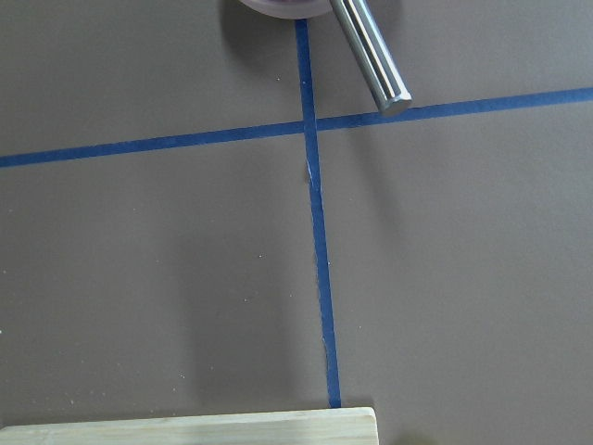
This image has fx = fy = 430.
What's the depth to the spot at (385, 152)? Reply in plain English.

The photo places the spot at (385, 152) at a depth of 351 mm.

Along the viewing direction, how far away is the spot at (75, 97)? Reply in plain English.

The range from the camera to the spot at (75, 97) is 377 mm.

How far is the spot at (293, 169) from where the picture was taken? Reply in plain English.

The photo places the spot at (293, 169) at a depth of 358 mm.

